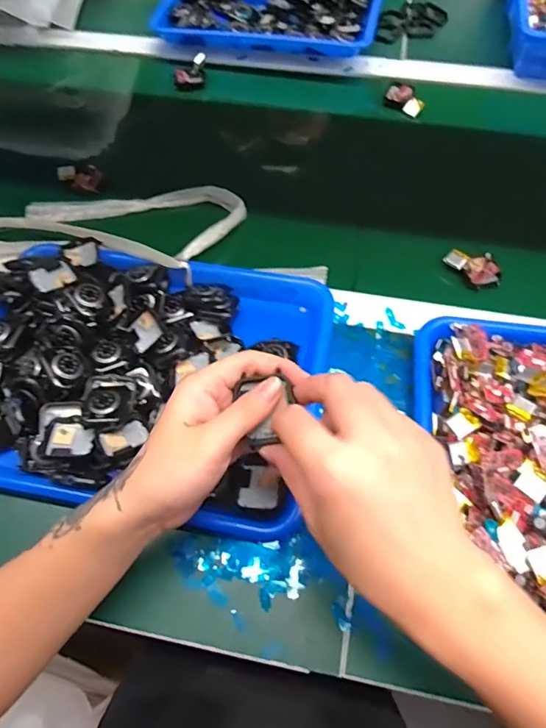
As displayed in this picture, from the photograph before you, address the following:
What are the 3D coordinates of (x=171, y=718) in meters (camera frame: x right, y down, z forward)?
(-0.088, 0.307, 0.404)

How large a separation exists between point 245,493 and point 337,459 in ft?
0.542

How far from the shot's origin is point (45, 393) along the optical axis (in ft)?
1.332

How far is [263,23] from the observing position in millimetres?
697

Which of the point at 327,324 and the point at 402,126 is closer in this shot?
the point at 327,324

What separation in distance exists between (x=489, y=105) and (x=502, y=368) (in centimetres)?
44.3

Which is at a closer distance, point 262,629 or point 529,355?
point 262,629

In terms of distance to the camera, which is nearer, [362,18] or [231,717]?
[231,717]

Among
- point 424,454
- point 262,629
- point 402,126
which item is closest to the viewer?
point 424,454

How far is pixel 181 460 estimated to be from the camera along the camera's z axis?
0.273 metres

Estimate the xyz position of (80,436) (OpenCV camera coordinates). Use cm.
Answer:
(-16.1, 6.1, 39.0)

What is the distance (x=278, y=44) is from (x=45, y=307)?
20.10 inches

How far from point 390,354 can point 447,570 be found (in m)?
0.256

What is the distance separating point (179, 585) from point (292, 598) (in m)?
0.089

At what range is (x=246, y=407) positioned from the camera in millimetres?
290

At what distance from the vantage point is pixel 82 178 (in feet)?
1.898

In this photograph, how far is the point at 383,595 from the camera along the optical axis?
23.0 centimetres

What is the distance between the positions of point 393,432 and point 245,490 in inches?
6.72

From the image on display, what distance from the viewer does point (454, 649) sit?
0.234 meters

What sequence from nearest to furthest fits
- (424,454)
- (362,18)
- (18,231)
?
(424,454), (18,231), (362,18)

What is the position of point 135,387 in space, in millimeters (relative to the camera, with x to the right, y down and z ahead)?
(-121, 21, 414)

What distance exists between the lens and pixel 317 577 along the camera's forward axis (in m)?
0.367

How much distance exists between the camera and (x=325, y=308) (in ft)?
1.480
